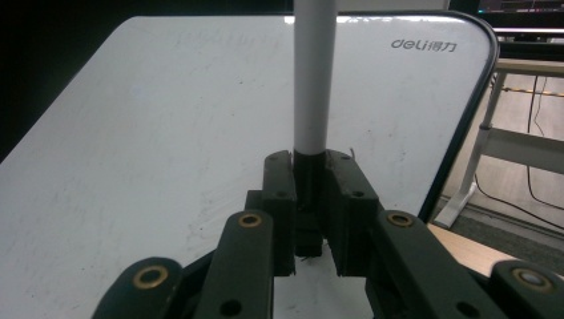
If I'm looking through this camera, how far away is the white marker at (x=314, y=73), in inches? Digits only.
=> 3.1
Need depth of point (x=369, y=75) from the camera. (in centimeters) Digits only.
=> 14.7
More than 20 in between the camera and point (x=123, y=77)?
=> No
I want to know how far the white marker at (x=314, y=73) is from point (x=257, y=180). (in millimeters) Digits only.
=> 76
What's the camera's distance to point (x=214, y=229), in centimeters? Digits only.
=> 13.9
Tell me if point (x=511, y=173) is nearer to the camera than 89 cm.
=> No
